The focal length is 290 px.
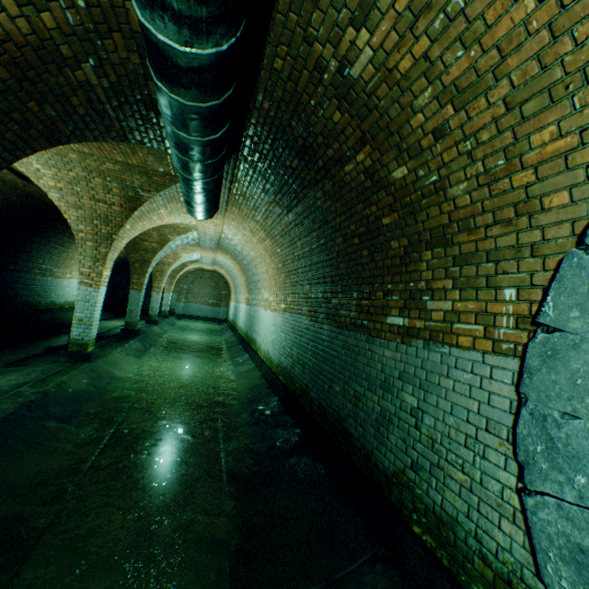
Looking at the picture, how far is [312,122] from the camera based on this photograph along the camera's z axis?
334cm

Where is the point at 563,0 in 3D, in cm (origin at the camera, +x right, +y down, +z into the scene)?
(129, -141, 141)

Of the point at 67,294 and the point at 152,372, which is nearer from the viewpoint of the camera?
the point at 152,372

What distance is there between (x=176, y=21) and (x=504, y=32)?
5.91 feet

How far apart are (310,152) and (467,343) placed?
115 inches

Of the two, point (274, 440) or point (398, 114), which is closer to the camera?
point (398, 114)

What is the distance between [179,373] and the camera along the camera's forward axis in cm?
915

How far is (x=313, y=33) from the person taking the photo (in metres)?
2.43

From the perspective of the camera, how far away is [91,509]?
322 cm

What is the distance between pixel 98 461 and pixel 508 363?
5028 millimetres

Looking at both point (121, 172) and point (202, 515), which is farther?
point (121, 172)

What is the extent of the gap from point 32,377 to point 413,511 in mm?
6741

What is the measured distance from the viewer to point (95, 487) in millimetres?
3572

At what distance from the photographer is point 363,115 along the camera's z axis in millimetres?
2787

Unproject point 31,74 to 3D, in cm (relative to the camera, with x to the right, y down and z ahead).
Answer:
(-241, -202, 270)

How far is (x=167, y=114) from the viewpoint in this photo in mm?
2475

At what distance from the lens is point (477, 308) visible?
2250 millimetres

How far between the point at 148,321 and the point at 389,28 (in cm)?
1737

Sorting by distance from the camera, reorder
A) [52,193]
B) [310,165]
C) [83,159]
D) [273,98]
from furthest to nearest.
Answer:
[52,193]
[83,159]
[310,165]
[273,98]

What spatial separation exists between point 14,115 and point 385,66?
11.6ft

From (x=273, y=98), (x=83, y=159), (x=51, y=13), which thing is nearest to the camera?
(x=51, y=13)

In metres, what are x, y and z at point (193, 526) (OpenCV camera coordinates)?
(-1.09, 2.51, 3.18)

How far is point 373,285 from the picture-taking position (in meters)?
3.68
